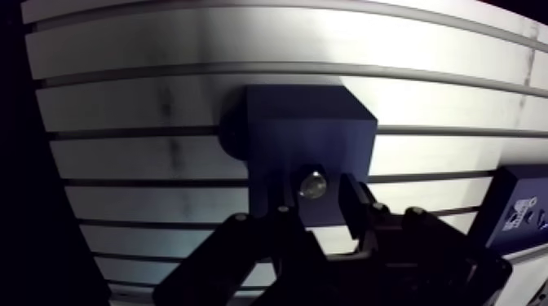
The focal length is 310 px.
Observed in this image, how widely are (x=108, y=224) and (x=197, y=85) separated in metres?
0.180

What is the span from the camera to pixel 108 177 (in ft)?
0.855

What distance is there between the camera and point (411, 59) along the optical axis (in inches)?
8.67

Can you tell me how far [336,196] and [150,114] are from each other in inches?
6.00

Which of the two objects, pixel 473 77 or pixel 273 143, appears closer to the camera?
pixel 273 143

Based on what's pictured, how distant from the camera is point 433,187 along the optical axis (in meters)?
0.284

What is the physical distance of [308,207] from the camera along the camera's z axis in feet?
0.638

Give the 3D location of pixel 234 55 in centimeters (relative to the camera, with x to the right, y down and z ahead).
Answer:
(-2.0, -7.2, 21.7)

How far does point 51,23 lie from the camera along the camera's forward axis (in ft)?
0.649

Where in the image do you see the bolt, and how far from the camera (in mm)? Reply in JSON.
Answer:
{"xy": [312, 183], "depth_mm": 178}

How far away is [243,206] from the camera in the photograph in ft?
0.923

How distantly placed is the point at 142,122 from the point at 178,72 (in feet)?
0.166

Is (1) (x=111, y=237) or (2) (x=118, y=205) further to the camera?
(1) (x=111, y=237)

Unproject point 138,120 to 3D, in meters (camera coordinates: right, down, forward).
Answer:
(-0.099, -0.029, 0.236)

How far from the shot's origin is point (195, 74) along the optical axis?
222 mm

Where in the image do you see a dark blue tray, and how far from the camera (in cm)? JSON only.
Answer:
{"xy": [507, 199], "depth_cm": 26.3}

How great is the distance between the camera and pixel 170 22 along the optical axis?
0.202 metres

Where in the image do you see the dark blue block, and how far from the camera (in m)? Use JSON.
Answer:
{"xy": [310, 122], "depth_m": 0.170}

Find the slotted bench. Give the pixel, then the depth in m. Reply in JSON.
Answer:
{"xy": [147, 163], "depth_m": 0.256}

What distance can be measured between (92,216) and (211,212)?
12.7cm

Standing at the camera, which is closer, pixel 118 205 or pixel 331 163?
pixel 331 163
